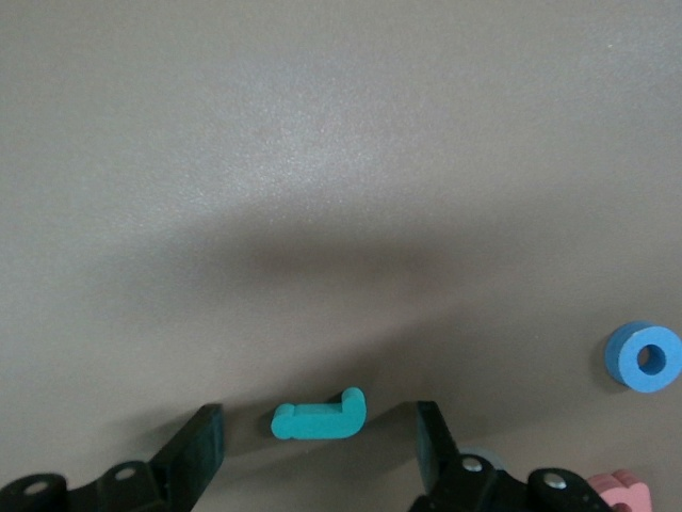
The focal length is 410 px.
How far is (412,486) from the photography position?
0.506 feet

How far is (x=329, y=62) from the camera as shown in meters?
0.136

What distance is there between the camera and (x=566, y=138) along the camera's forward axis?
0.144 m

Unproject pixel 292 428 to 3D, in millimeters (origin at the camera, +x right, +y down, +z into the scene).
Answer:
(-18, 57, 141)

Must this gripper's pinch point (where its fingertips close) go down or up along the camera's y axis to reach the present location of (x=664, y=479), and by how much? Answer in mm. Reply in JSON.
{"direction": "down", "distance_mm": 23}

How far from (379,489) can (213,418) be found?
0.067 meters

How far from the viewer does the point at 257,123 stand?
137 millimetres

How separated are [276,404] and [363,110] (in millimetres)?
107

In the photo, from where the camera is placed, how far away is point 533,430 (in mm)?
155

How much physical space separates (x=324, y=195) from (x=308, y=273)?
0.089ft

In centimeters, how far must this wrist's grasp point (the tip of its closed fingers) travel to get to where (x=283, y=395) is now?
2.5

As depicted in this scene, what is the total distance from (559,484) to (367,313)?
7.4 cm

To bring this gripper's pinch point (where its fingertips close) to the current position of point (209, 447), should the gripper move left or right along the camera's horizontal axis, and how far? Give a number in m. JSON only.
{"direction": "left", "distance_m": 0.036}

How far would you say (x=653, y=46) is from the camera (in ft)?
0.470

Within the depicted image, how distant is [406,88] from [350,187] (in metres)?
0.038

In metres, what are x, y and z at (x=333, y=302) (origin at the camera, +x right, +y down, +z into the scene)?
(-0.004, 0.015, 0.145)

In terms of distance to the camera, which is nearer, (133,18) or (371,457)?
(133,18)

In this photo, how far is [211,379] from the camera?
0.145 meters

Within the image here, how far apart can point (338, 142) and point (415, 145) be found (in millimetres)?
26

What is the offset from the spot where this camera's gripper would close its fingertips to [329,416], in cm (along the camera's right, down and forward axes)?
(0.5, -0.9, -2.2)

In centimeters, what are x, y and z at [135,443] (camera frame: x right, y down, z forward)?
(-7.4, 6.5, 14.5)

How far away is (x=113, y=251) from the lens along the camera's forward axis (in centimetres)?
13.8

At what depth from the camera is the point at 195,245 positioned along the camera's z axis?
0.140m
